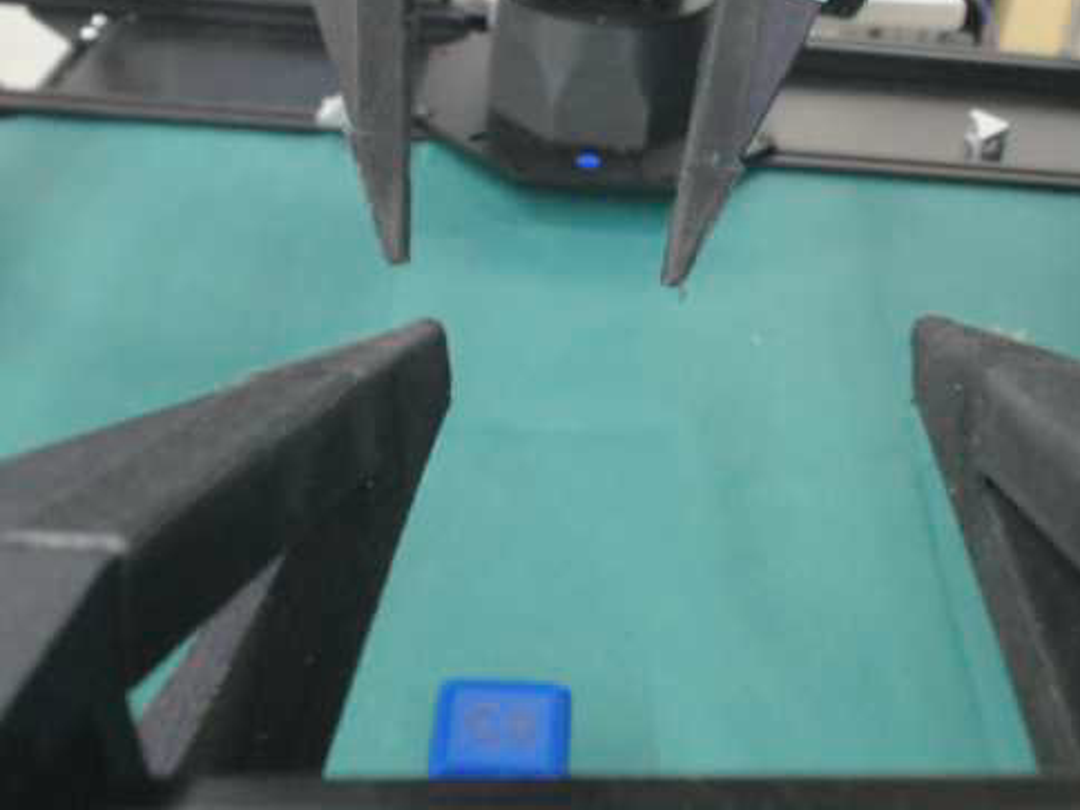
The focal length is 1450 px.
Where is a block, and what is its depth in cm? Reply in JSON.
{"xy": [503, 726], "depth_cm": 40.8}
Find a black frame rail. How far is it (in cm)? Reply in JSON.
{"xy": [1005, 141], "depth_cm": 83.3}
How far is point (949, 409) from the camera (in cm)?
14.4
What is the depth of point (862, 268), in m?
0.727
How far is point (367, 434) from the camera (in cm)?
12.9
